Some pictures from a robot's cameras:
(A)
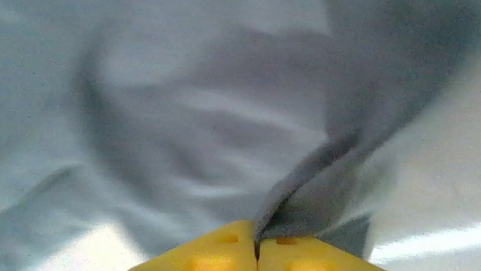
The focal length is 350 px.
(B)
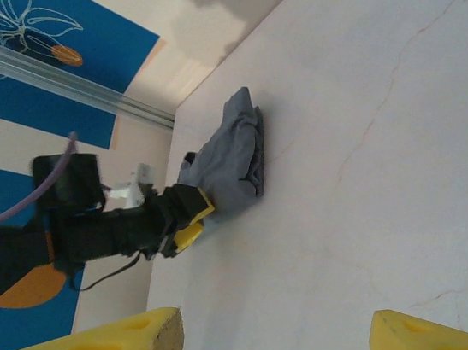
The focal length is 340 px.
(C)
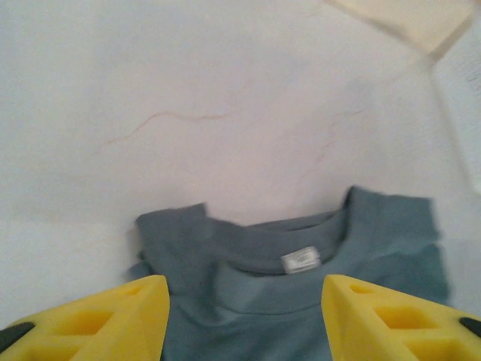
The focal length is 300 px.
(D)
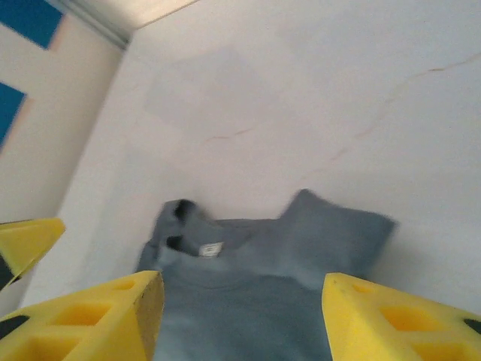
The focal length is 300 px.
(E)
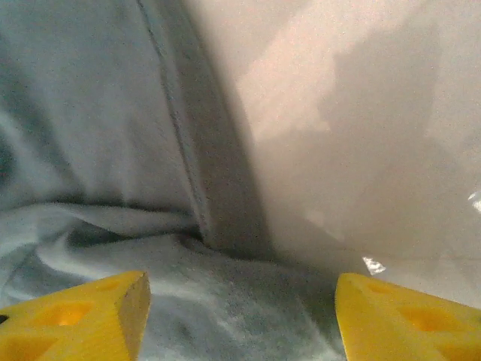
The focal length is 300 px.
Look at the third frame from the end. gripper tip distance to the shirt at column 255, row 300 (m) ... 0.113
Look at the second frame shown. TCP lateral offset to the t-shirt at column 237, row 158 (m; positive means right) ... -0.052
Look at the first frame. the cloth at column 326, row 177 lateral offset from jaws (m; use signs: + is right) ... 0.023
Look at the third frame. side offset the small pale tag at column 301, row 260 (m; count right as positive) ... 0.043
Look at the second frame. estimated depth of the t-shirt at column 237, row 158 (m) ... 0.458
